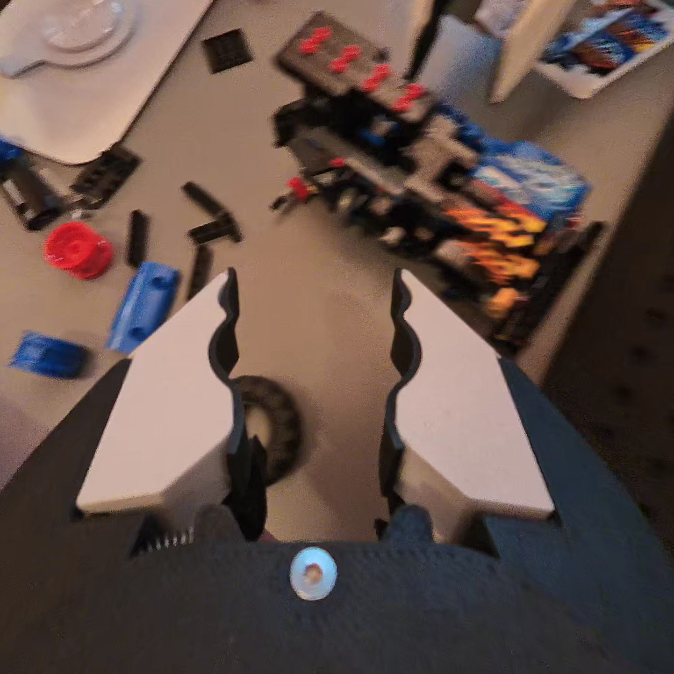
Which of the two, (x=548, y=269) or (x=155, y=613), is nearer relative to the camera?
(x=155, y=613)

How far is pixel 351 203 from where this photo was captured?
18.9cm

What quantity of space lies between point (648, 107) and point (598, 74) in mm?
38

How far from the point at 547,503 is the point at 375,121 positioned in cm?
16.5

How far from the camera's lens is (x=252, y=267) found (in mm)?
226

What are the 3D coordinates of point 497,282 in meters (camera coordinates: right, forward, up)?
(0.068, 0.166, 0.024)

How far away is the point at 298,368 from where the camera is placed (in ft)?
0.696

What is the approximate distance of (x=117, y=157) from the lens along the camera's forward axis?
0.242m

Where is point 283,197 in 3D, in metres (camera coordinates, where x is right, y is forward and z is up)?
(-0.034, 0.227, 0.087)

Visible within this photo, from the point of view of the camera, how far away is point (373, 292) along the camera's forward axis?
22.0 centimetres

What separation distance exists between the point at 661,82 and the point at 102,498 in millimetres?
359

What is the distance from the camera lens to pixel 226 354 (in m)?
0.103

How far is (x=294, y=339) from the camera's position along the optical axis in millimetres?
216

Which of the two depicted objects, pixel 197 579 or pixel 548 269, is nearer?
pixel 197 579

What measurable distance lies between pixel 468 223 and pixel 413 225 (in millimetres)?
29

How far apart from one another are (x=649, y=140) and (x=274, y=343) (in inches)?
10.21

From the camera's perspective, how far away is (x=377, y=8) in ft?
0.881

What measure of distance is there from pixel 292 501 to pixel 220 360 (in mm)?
126

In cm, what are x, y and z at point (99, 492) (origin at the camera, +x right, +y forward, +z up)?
(-4.0, 6.2, -2.6)

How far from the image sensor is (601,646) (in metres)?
0.048
